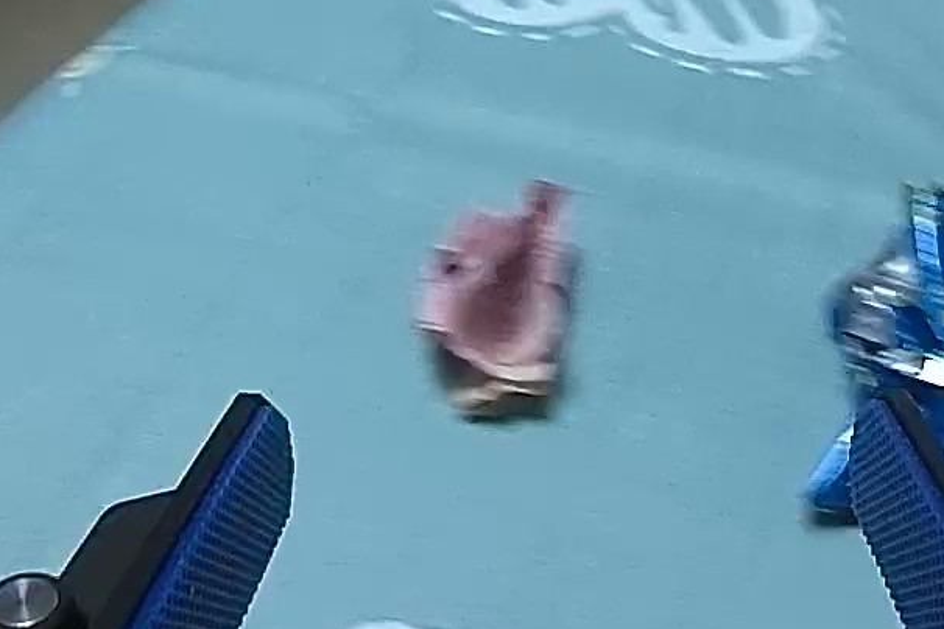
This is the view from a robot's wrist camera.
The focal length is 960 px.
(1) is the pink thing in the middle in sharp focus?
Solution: no, it looks blurry.
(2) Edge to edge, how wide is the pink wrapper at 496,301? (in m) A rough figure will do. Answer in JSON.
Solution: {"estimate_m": 0.04}
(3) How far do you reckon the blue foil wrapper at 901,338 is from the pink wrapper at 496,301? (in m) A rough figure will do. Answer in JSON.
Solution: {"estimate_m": 0.10}
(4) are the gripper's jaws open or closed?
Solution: they're open, with a wide gap between them.
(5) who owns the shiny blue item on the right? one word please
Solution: unknown
